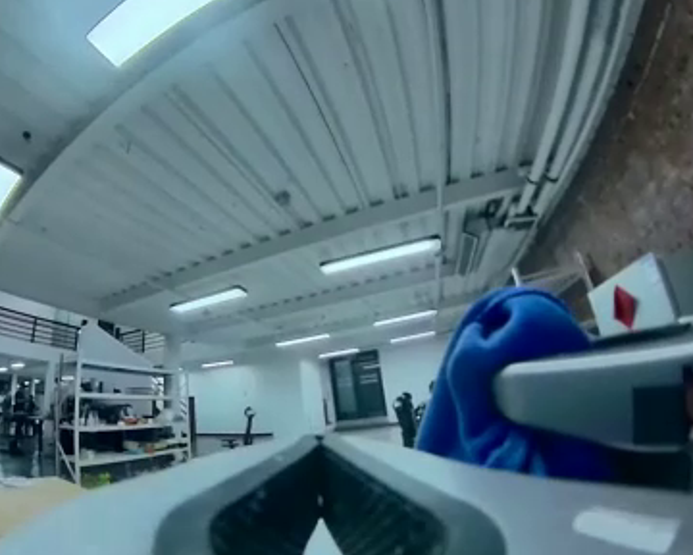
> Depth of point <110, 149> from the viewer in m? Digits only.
1.38
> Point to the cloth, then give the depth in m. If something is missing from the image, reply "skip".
<466, 392>, 0.13 meters
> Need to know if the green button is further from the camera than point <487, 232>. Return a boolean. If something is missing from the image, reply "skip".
skip
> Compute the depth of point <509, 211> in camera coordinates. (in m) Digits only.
2.47
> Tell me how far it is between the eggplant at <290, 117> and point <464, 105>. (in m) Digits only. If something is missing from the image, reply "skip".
skip
